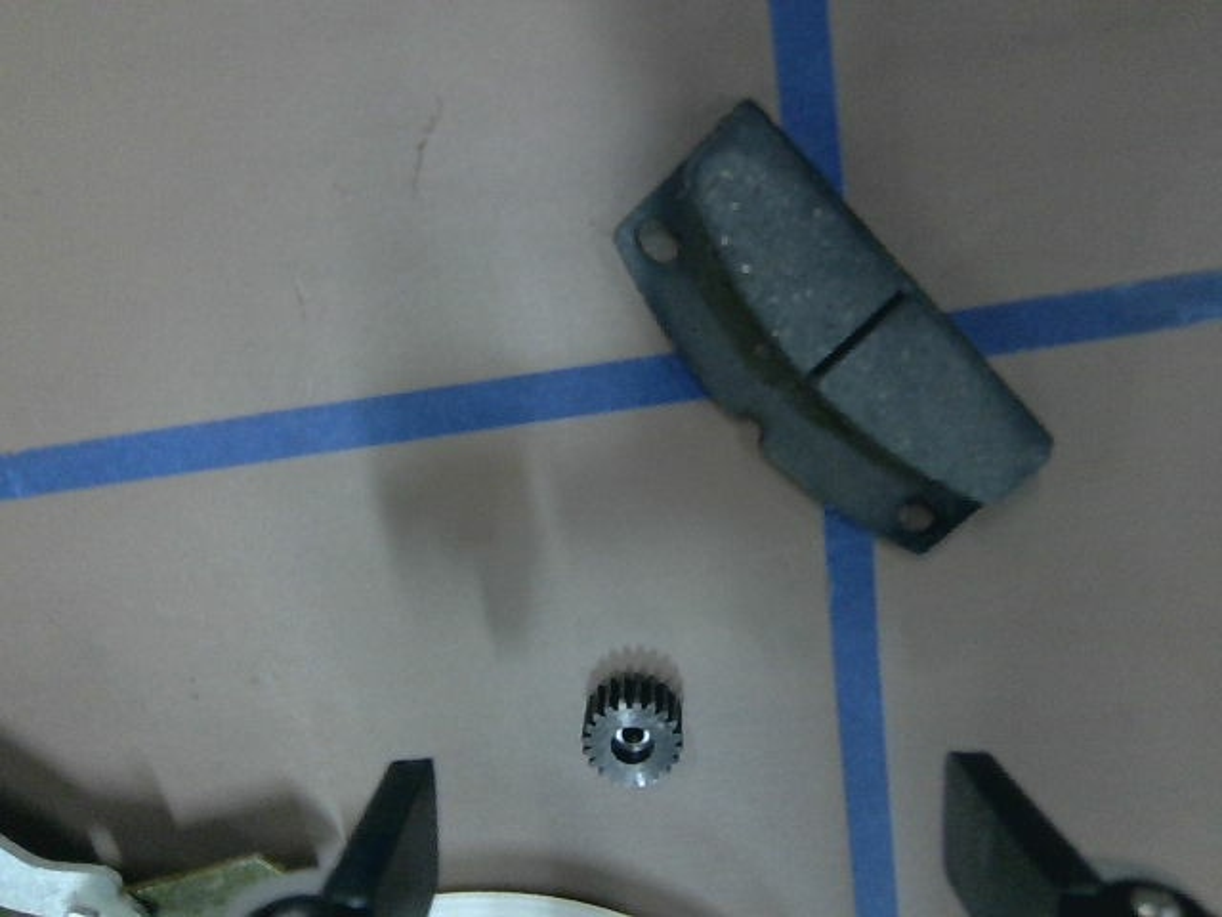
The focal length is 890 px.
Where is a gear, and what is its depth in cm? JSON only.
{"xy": [634, 715], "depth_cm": 18.8}
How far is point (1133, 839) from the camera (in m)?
0.20
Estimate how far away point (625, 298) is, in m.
0.17
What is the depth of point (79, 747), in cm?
20.6
